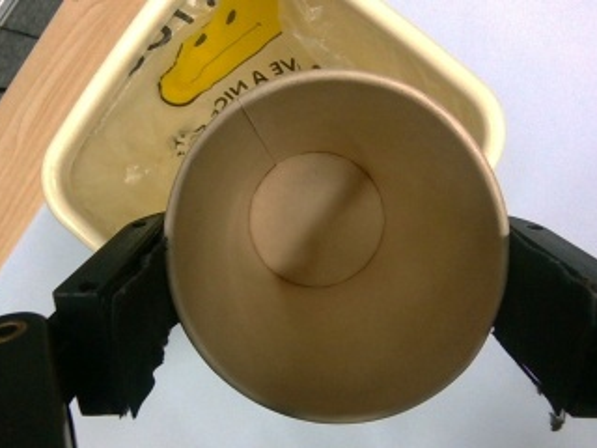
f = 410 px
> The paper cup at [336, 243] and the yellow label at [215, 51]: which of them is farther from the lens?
the yellow label
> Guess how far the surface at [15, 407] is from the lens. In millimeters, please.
50 millimeters
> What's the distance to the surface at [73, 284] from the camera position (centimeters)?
6.7 centimeters
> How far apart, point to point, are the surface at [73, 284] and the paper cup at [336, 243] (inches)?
4.3 inches
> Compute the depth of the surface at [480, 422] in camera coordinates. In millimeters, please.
314 millimeters
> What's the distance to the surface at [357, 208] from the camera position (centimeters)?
15.9 centimeters
